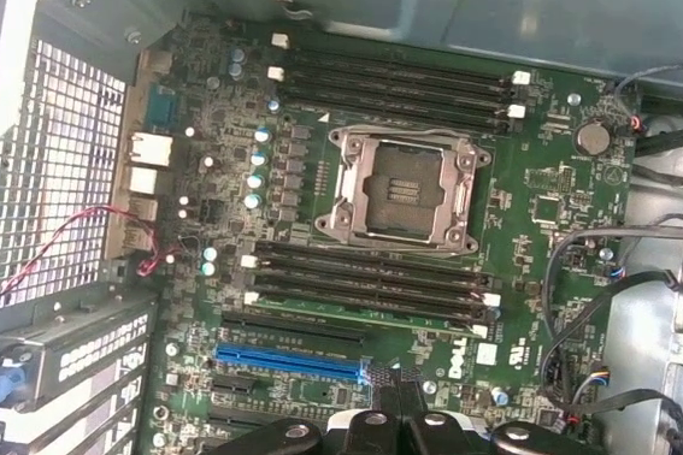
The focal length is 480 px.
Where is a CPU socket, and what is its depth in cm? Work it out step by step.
Position in the image: (405, 183)
Endpoints: (337, 180), (469, 197)
Apparent size = √((469 - 337)² + (197 - 180)²) = 133 px
Real size ≈ 8.4 cm
Depth = focal length × real size / apparent size = 480 × 8.4 / 133 = 30.3 cm
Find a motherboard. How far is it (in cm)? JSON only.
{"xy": [368, 201], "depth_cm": 29.8}
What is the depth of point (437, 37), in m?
0.286
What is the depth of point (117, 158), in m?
0.267
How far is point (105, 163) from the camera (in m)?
0.256
